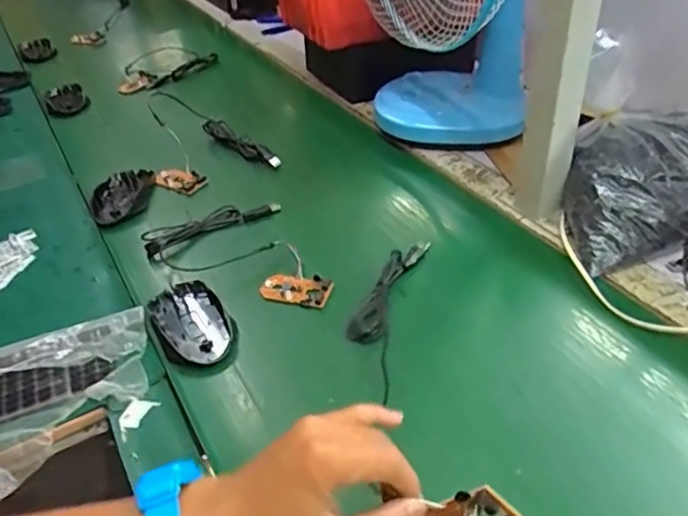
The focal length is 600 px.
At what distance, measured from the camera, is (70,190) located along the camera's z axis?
2.534 ft

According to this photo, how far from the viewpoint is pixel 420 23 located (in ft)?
2.36

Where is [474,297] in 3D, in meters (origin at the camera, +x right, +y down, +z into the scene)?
(0.148, 0.045, 0.677)

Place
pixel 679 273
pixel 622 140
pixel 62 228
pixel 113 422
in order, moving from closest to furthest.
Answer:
pixel 113 422, pixel 679 273, pixel 622 140, pixel 62 228

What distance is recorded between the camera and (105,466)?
1.645 ft

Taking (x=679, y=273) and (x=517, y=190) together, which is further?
(x=517, y=190)

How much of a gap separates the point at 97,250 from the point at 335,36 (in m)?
0.47

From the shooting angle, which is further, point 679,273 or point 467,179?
point 467,179

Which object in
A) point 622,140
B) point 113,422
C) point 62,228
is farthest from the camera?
point 62,228

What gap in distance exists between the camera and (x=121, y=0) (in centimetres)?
151.2

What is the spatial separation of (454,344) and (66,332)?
39.5cm

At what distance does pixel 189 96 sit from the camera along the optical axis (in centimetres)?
105.6

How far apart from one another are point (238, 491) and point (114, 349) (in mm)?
255

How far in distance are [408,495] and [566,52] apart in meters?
0.42

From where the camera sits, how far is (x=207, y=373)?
0.53 metres

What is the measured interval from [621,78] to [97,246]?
61.1cm

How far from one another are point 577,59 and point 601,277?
210 mm

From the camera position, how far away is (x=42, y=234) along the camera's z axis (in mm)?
707

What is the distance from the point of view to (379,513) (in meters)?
0.33

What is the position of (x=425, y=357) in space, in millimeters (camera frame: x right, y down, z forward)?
(92, 113, 676)

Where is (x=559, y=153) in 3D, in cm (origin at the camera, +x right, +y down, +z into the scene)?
(22.2, -10.7, 61.5)

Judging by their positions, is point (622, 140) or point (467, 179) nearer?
point (622, 140)

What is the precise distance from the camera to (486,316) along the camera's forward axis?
662mm
